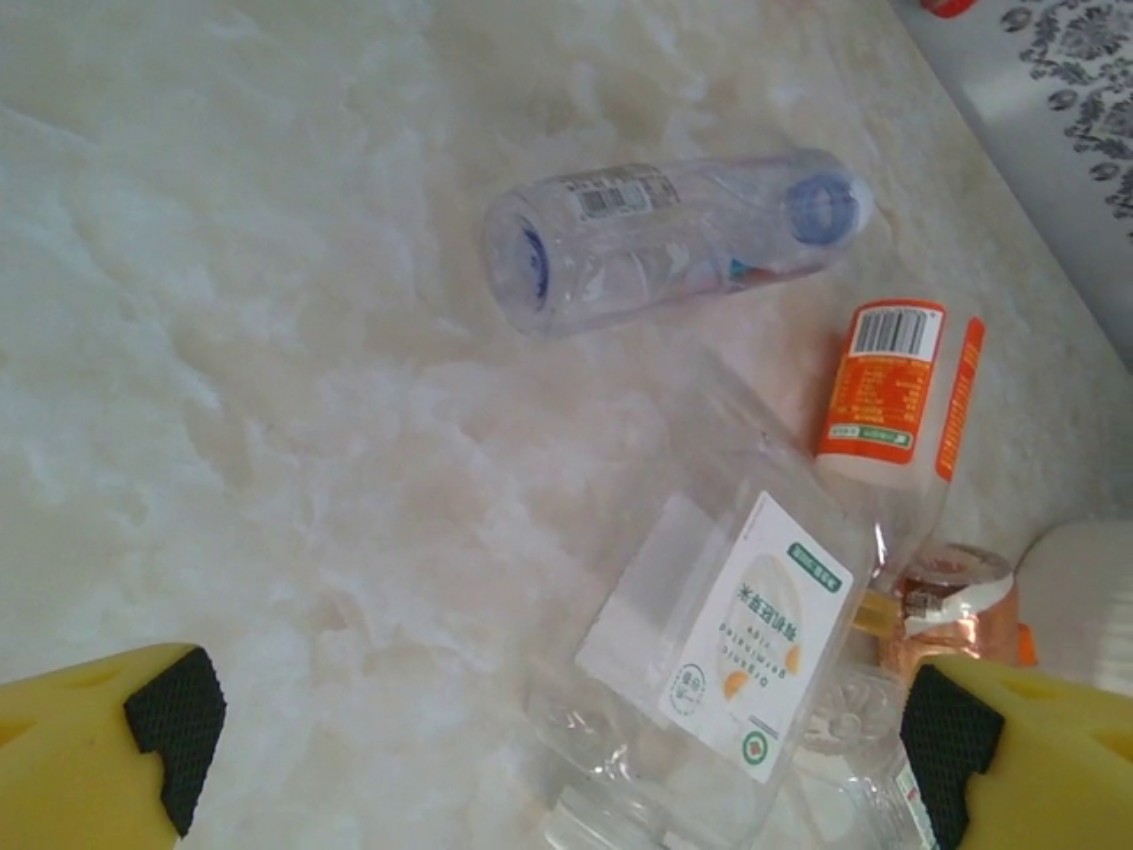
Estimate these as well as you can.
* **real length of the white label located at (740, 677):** 8.5cm.
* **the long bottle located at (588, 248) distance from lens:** 22.3cm.
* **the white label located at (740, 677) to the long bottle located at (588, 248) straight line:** 15.7cm.
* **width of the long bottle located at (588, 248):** 4.7cm.
